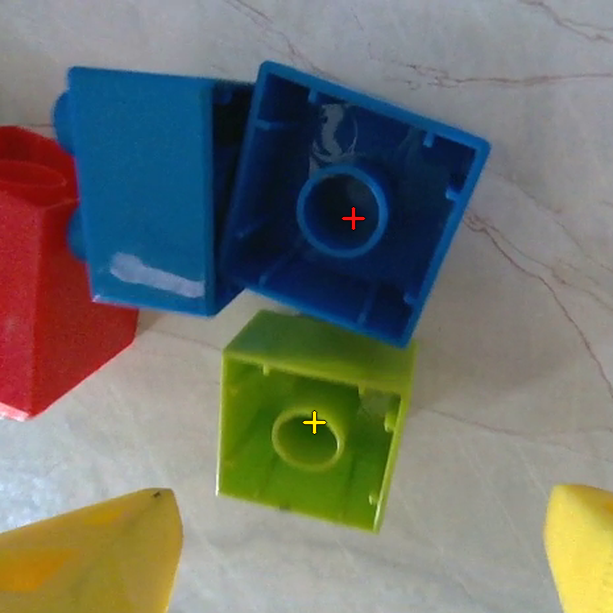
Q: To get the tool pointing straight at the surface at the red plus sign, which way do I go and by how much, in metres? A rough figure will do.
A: 0.00 left; 0.05 up
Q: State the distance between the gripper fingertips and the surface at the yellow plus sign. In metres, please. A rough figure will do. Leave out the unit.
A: 0.02
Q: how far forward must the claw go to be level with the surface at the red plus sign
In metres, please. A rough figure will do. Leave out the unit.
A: 0.02
